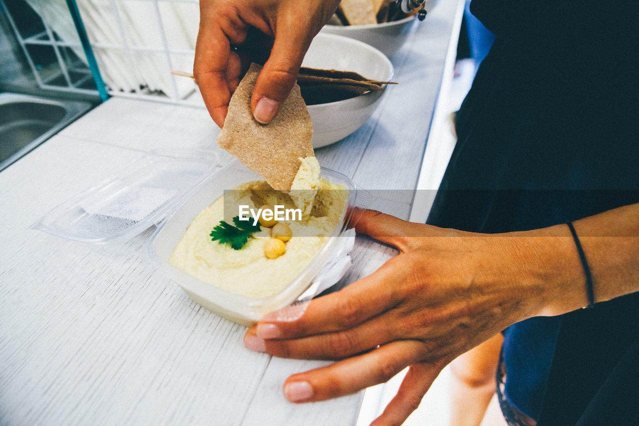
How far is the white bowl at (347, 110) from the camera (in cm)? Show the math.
Edges: (321, 32), (321, 147)
Physical size ≈ 9.9 cm
Apparent size = 147 - 32 = 115 px
Focal length ≈ 530 px
Distance = focal length * physical size / apparent size = 530 * 9.9 / 115 = 45.6 cm
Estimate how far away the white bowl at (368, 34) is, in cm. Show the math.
Edges: (321, 32), (416, 22)
Physical size ≈ 9.9 cm
Apparent size = sqrt((416 - 321)^2 + (32 - 22)^2) = 96 px
Distance = focal length * physical size / apparent size = 530 * 9.9 / 96 = 54.7 cm
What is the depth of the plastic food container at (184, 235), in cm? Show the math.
Edges: (39, 222), (350, 252)
Physical size ≈ 20.3 cm
Apparent size = sqrt((350 - 39)^2 + (252 - 222)^2) = 312 px
Distance = focal length * physical size / apparent size = 530 * 20.3 / 312 = 34.5 cm
